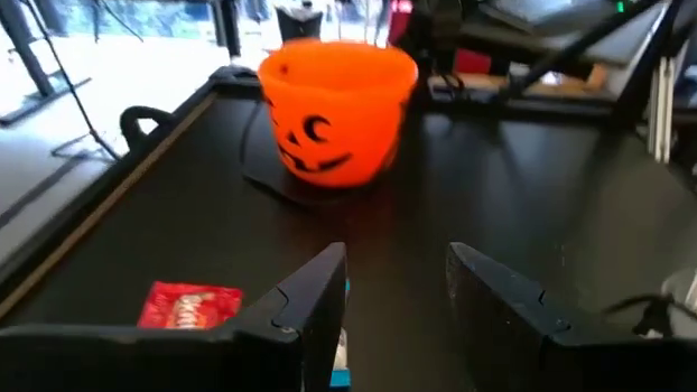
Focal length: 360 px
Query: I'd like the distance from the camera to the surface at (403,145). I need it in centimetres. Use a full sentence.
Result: The surface at (403,145) is at a depth of 53.4 cm.
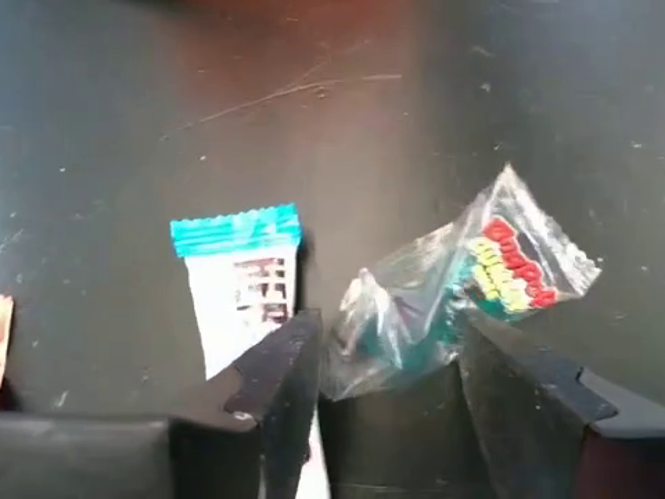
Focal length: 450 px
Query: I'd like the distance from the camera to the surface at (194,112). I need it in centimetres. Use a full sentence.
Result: The surface at (194,112) is at a depth of 15.2 cm.
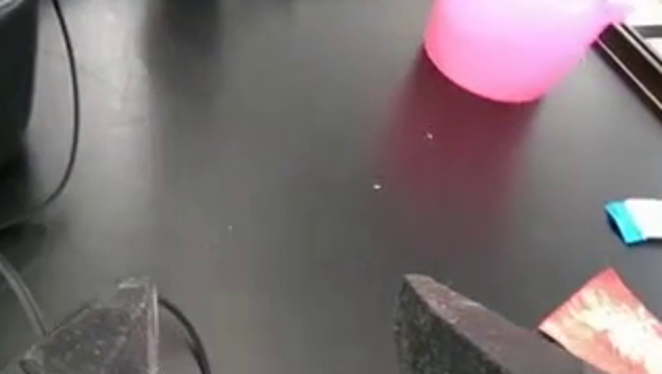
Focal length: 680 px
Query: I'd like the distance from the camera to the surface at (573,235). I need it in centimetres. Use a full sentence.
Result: The surface at (573,235) is at a depth of 49.9 cm.
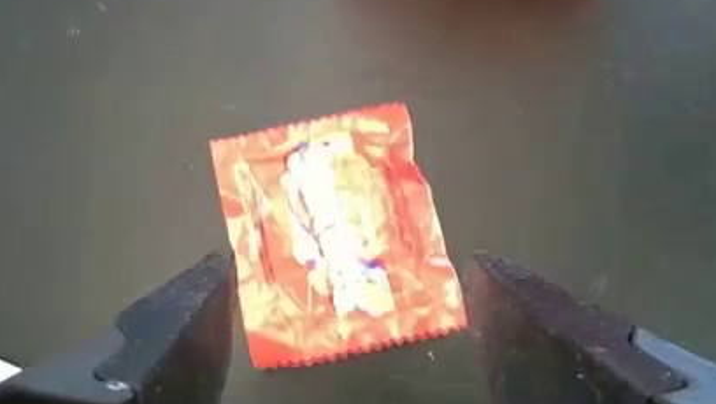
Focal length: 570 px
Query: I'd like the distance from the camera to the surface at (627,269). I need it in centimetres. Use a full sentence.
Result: The surface at (627,269) is at a depth of 20.9 cm.
